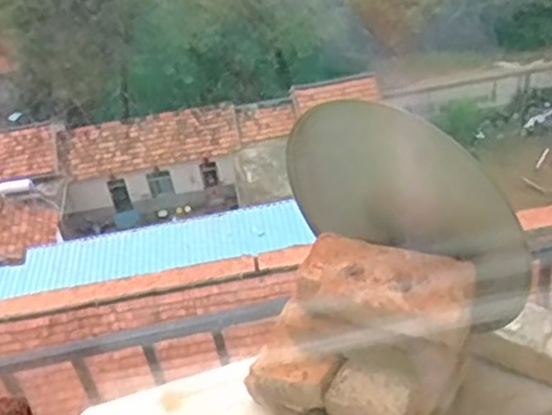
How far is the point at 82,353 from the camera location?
1371 mm

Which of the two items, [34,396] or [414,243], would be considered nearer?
[414,243]

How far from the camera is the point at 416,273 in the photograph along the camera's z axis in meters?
0.971

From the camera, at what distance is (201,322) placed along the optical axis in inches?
55.48

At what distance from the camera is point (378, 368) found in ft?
3.273

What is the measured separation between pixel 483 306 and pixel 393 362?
21.4 centimetres

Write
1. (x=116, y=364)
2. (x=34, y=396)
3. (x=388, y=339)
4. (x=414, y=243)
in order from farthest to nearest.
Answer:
(x=116, y=364), (x=34, y=396), (x=414, y=243), (x=388, y=339)

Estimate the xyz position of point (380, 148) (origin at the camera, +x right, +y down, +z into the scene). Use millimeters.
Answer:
(150, -84, 1019)

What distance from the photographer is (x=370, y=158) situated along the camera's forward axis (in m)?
1.041

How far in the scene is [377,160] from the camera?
3.392 feet

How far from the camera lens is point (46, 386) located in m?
1.361

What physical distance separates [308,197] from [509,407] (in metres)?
0.469

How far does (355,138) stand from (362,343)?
11.57 inches

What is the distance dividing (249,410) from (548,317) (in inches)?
20.47

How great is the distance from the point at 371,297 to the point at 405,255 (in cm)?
8.0

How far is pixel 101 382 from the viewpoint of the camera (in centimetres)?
211.6

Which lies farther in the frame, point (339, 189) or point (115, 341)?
point (115, 341)

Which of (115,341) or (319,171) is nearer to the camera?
(319,171)

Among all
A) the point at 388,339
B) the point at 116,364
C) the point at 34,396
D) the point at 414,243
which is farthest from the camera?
the point at 116,364

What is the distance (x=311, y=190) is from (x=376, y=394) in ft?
1.151

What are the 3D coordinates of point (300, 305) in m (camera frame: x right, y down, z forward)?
(0.035, 0.140, 1.023)

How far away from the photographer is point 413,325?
37.34 inches

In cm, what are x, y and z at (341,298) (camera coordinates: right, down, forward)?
(8.9, 12.3, 96.8)
